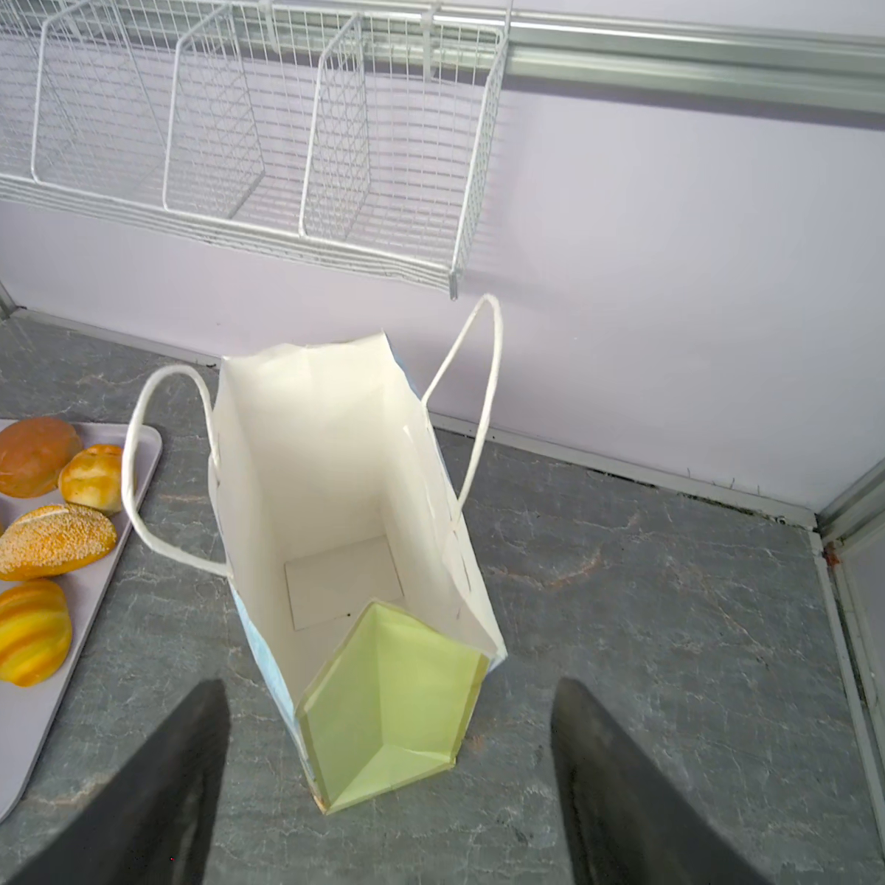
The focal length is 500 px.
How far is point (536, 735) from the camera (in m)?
0.421
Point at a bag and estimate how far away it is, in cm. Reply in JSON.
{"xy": [353, 576], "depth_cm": 50.7}
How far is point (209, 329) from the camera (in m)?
0.695
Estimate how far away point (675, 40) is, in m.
0.315
